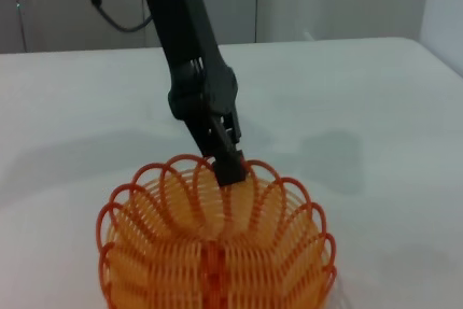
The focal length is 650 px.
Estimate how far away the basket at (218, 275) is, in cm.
41.6
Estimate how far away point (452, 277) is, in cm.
45.6
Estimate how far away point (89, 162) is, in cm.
54.7
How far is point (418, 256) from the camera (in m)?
0.47
